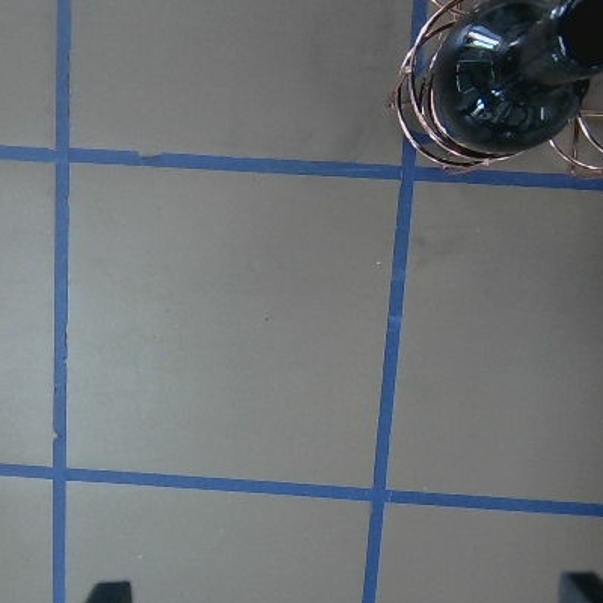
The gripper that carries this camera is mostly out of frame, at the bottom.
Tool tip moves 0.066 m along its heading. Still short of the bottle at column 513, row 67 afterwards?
yes
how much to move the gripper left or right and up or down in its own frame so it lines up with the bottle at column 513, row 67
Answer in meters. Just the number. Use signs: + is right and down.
[0.078, -0.155]
